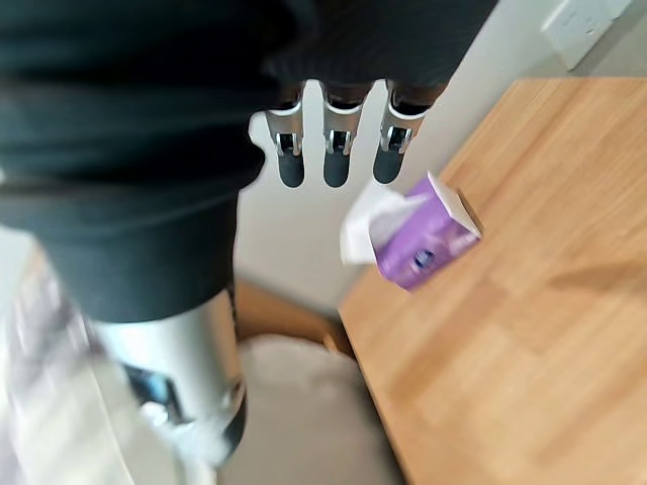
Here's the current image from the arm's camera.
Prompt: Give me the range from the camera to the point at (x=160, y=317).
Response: 4 in

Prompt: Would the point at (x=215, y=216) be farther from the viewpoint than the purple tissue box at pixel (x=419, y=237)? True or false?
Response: false

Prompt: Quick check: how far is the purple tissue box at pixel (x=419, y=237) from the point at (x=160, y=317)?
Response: 16 in

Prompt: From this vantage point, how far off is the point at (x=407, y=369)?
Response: 18 in

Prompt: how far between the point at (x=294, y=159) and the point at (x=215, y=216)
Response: 3 in

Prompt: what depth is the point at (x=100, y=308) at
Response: 4 in

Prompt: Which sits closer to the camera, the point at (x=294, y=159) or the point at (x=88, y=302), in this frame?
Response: the point at (x=88, y=302)

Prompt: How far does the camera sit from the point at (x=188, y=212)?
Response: 3 in

